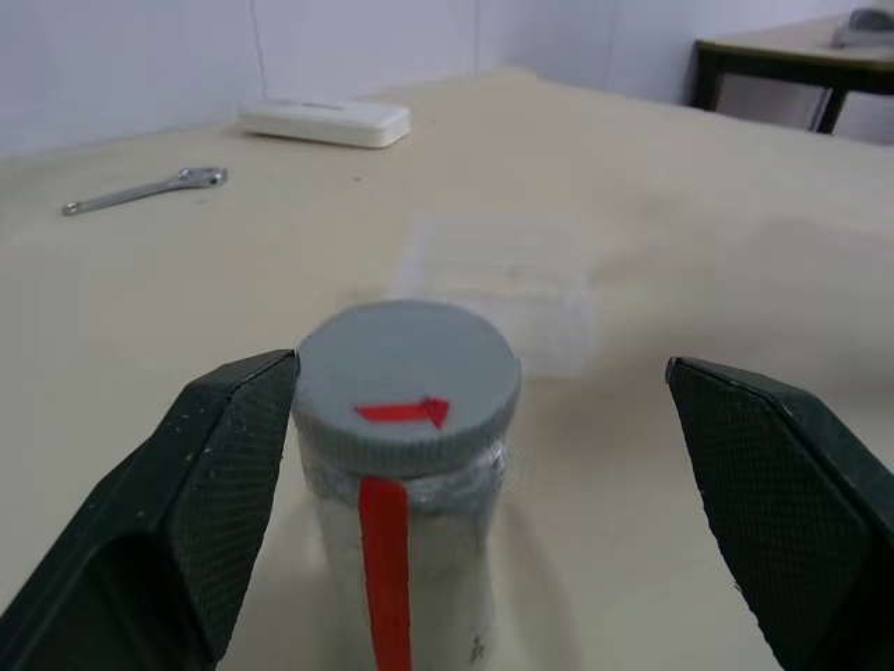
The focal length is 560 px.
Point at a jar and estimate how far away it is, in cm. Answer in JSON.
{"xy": [402, 477], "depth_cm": 9.3}
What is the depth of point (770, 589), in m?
0.072
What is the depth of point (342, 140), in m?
0.566
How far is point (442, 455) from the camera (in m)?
0.092
